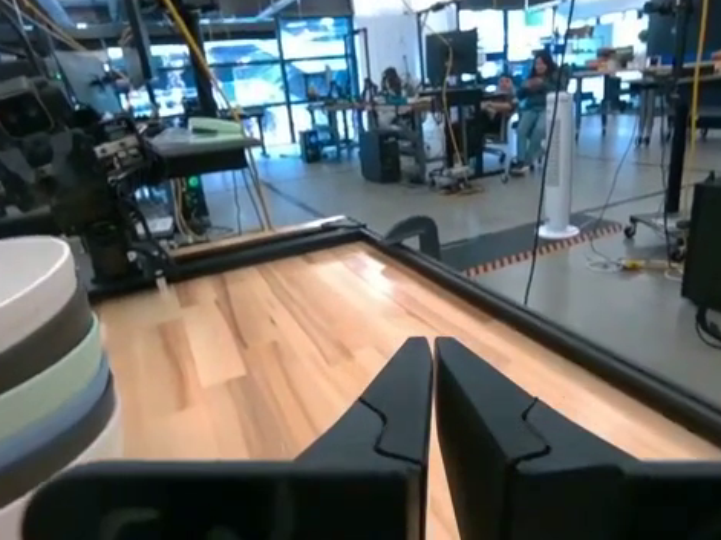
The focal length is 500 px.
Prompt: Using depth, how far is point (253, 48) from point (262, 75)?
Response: 0.26 metres

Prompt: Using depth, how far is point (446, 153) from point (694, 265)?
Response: 2.89 metres

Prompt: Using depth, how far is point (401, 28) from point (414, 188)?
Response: 1.62 metres

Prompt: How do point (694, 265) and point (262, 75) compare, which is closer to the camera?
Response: point (694, 265)

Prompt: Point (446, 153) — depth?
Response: 4.66 metres

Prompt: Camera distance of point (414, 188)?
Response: 4.80 metres

